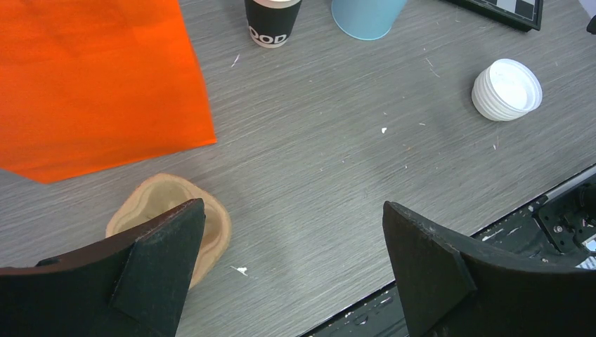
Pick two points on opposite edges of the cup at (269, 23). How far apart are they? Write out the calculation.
Actual size ≈ 6.2 cm
Opposite edges: (248, 23), (293, 23)
Apparent size = 293 − 248 = 45 px
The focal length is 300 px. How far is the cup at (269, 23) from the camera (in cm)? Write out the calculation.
Depth = focal length × actual size / apparent size = 300 × 6.2 / 45 = 41.3 cm
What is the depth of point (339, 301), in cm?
38.3
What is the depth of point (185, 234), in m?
0.12
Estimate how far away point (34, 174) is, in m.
0.33
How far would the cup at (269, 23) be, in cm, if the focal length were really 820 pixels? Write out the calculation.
Depth = focal length × actual size / apparent size = 820 × 6.2 / 45 = 113.0 cm
